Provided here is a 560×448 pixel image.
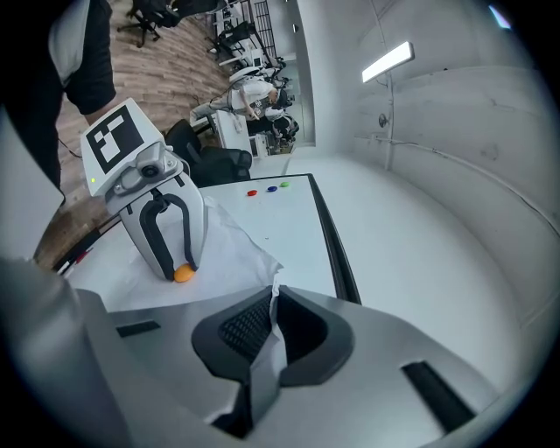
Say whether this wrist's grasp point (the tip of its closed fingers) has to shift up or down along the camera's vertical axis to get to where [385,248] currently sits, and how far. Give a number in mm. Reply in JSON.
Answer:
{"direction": "down", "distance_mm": 84}

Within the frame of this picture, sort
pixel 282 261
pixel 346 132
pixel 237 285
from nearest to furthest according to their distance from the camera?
pixel 237 285 < pixel 282 261 < pixel 346 132

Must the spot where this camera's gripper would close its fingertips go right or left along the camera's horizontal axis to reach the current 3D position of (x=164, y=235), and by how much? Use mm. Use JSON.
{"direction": "left", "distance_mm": 225}

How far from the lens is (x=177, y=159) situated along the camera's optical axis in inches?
4.62

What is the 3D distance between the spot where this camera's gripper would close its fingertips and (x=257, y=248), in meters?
0.065

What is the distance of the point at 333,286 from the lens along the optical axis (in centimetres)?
11.3

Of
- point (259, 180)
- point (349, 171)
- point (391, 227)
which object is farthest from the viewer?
point (349, 171)

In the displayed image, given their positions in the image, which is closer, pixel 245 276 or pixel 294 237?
pixel 245 276

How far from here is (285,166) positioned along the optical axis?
265.7 centimetres

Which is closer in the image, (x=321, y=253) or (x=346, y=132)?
(x=321, y=253)

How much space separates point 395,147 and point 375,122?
99.3 cm

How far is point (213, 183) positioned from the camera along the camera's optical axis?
1.379 meters

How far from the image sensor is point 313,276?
126mm

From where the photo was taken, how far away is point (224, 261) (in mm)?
151

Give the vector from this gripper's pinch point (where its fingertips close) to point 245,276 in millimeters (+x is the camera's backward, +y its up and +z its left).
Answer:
(-24, -3, 30)

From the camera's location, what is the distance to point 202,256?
0.162 m

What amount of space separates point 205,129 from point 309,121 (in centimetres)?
325.2

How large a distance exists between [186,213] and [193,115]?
2.596 metres

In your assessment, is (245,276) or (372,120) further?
(372,120)

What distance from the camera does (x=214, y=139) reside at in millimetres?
1652

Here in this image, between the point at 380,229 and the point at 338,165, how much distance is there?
1.687 meters

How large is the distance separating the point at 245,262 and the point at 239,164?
1518mm

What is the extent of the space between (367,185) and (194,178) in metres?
1.920

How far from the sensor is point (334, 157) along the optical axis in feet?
8.834

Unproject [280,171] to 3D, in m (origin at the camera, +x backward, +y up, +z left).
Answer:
(-2.410, 1.002, 0.005)

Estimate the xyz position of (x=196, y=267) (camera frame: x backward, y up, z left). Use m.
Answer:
(-0.134, -0.050, 0.097)

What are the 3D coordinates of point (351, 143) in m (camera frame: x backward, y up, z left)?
(-2.871, 2.060, -1.820)
